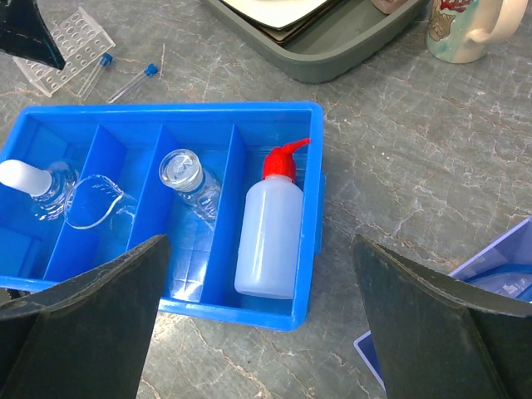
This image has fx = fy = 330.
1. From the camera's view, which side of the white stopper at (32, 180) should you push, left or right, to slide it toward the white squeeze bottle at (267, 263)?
left
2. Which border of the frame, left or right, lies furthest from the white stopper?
right
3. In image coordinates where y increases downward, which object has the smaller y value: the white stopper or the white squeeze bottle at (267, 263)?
the white stopper
